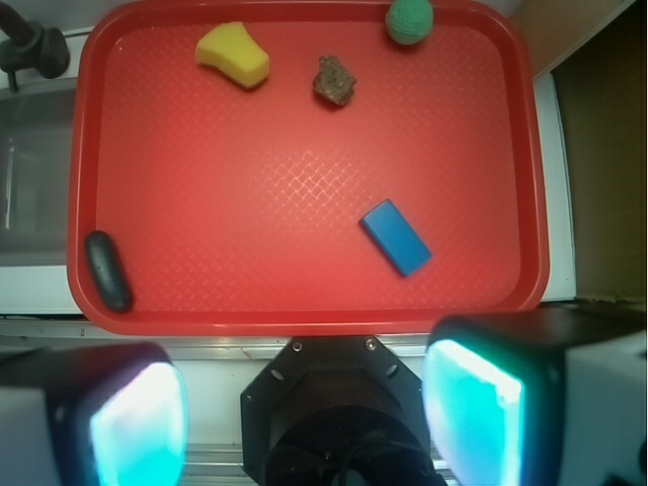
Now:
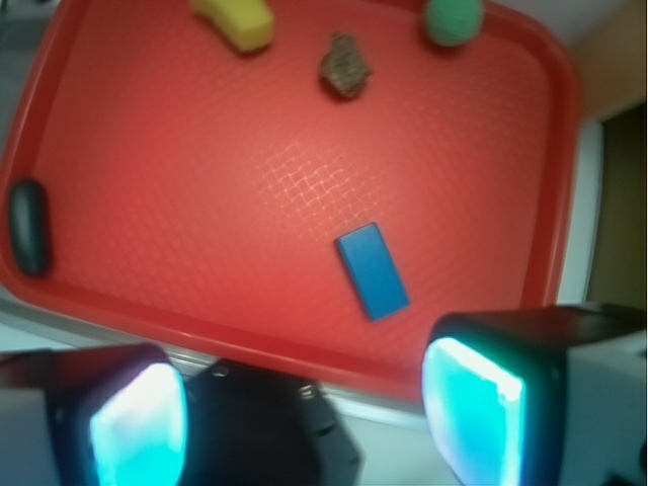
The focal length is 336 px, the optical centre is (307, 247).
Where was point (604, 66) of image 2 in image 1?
[541, 27]
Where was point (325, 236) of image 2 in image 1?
[350, 220]
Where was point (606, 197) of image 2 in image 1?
[569, 133]
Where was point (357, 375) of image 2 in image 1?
[405, 323]
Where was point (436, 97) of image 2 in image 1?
[411, 87]
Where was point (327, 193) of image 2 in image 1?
[343, 185]
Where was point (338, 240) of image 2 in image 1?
[362, 220]
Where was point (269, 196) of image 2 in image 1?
[298, 199]
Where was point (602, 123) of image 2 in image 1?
[551, 72]
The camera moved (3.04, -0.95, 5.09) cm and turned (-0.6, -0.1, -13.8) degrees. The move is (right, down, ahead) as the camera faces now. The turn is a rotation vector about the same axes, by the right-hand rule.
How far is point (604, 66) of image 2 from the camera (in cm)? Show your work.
Same point in image 1: (541, 27)
Lens distortion: too large to triangulate
Depth: about 22.1 cm
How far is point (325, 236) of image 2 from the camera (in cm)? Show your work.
Same point in image 1: (350, 220)
Lens distortion: small
With the camera's turn undone = (350, 220) rotated by (0.6, 0.1, 13.8) degrees = (356, 228)
Disparity in x = 356 - 325 = 31 px
Pixels from centre = 356 - 307 = 49 px
Depth = (focal length * move right - pixels from centre * move ahead) / disparity = (336 * 3.04 - 49 * 5.09) / 31 = (1021.44 - 249.41) / 31 = 772.03 / 31 = 24.9 cm
